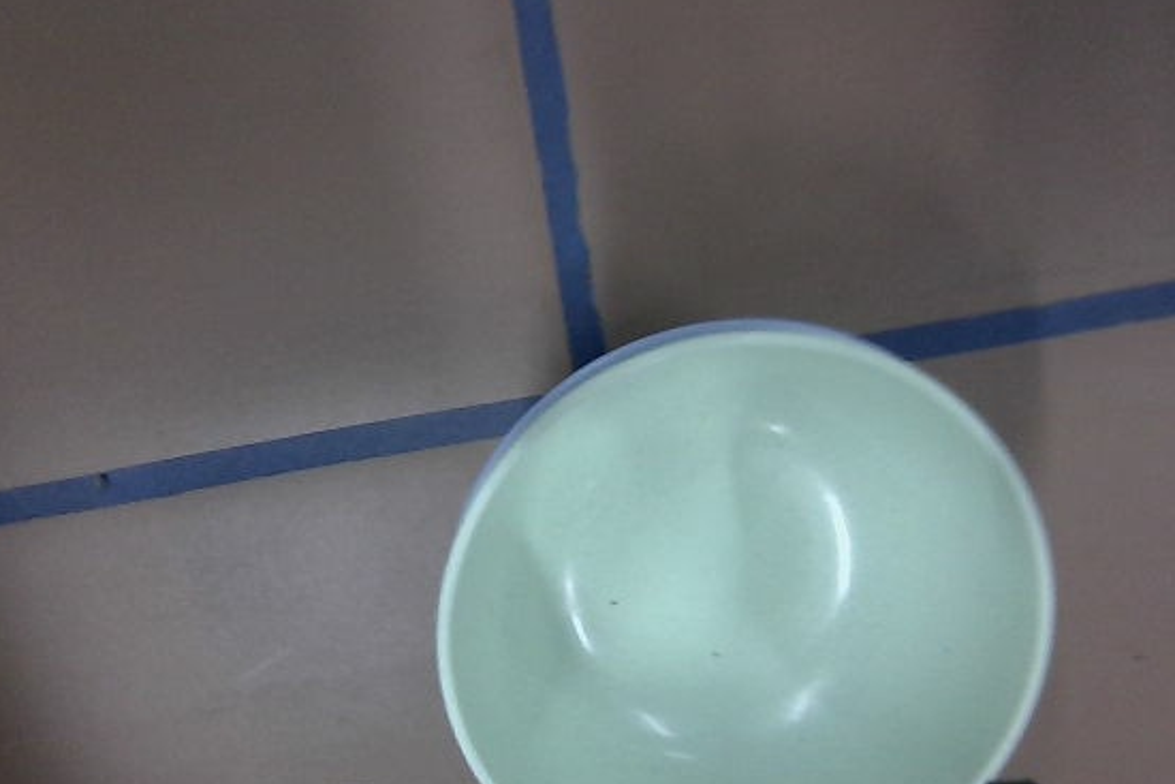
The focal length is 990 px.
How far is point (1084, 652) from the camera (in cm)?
31.3
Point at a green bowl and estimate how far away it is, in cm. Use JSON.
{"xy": [746, 601], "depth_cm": 29.0}
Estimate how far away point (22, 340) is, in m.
0.273
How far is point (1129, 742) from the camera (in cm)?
32.3
